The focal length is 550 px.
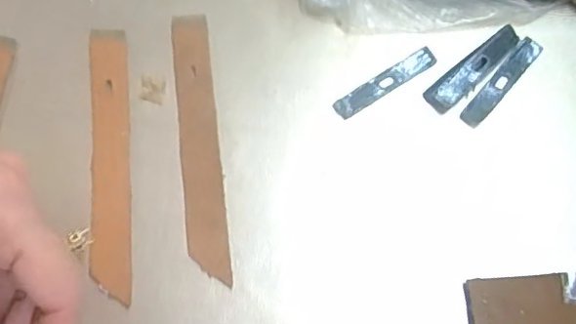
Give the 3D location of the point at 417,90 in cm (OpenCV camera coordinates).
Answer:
(6.0, -3.3, 25.2)

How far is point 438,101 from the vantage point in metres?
0.248

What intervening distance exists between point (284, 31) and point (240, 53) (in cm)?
2.4

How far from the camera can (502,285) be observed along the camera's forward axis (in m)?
0.221

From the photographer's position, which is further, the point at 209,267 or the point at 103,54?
the point at 103,54

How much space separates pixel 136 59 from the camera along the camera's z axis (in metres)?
0.259

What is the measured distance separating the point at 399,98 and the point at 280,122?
5.6cm

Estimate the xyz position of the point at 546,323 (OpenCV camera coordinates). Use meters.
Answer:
(0.102, 0.064, 0.217)

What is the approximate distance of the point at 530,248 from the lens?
22.9 centimetres

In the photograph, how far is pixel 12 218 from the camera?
167 mm

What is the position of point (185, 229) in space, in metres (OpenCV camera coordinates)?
(-0.043, 0.029, 0.232)

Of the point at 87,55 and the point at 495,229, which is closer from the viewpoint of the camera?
the point at 495,229

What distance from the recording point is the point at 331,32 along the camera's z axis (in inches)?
10.37

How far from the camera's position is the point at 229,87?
0.830ft

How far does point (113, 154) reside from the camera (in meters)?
0.242

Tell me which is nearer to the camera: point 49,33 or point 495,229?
point 495,229

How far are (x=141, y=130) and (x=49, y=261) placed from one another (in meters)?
0.091

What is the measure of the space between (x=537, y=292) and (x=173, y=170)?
0.527 feet

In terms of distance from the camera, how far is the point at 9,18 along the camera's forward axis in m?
0.268

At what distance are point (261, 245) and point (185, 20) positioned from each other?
4.52 inches

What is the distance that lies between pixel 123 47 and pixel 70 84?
0.030 m
